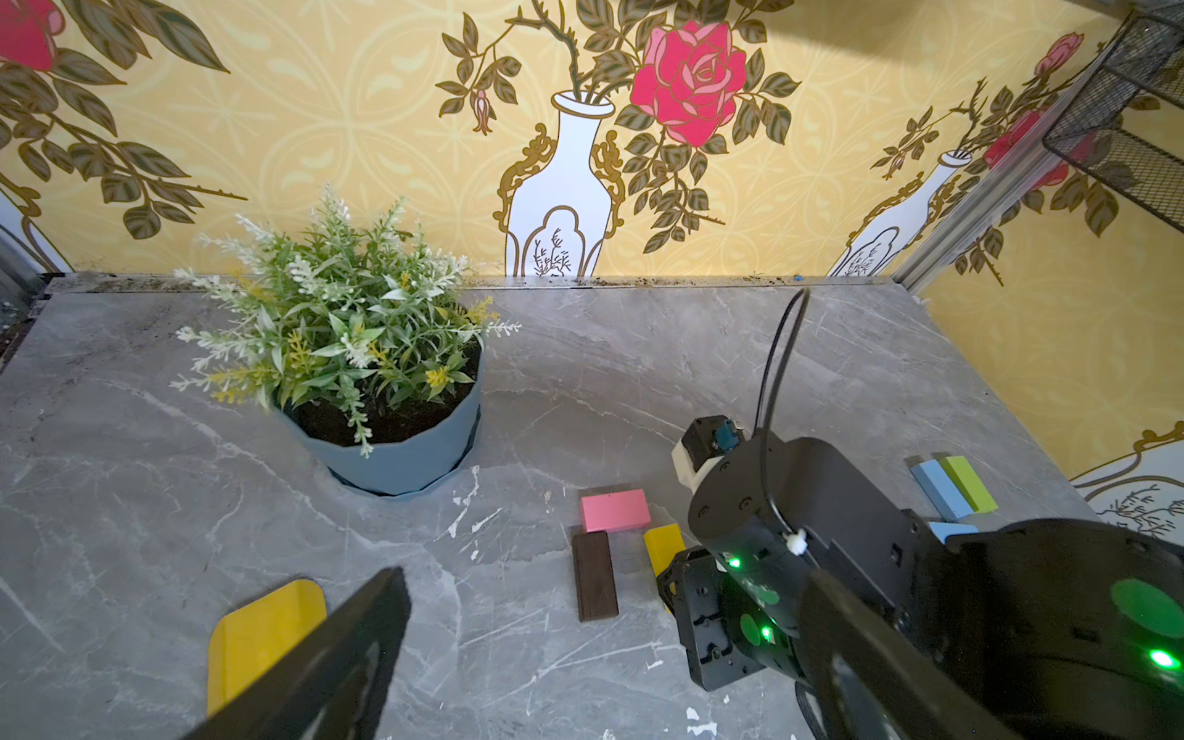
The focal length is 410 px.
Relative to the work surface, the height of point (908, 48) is 11.4 inches.
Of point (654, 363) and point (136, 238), point (136, 238) is higher.
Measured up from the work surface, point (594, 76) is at 8.7 inches.
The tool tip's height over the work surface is 10.5 inches.
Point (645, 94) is 8.3 inches above the work surface.
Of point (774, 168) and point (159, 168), point (159, 168) is lower.
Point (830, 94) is 9.3 inches above the work surface.
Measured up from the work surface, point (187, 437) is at 0.0 inches.
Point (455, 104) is 7.2 inches above the work surface.
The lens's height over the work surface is 14.6 inches.
